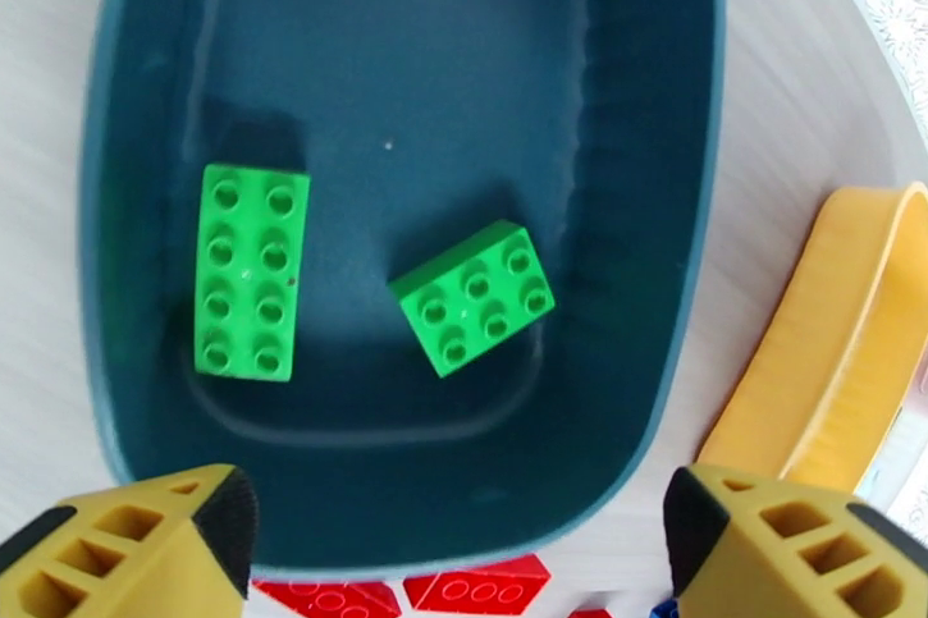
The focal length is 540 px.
Sliding the long green brick near 251,271 straight sideways in the image until it meets the short green brick near 475,297, which direction would it travel: left or right?
Answer: right
Seen from the camera, does reaching the short green brick near 475,297 from its left put the hand between the long green brick near 251,271 and the short green brick near 475,297?
Answer: yes
